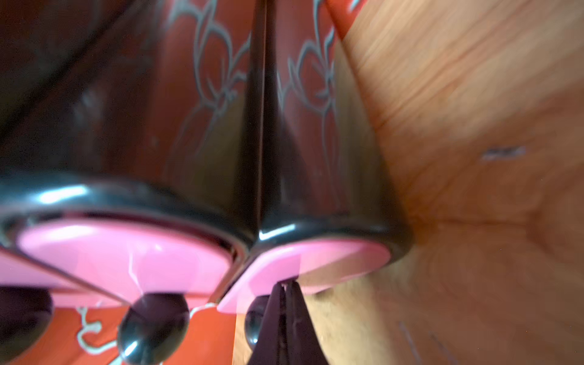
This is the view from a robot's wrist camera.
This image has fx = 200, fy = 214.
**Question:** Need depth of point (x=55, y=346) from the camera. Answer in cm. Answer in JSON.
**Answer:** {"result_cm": 33.6}

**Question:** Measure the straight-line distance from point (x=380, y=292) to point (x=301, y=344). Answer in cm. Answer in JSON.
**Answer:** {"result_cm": 5.1}

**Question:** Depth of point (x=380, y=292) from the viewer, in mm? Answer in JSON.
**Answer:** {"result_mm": 94}

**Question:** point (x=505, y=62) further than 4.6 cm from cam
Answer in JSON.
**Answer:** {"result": true}

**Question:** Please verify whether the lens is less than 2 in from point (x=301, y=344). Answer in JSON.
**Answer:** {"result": false}

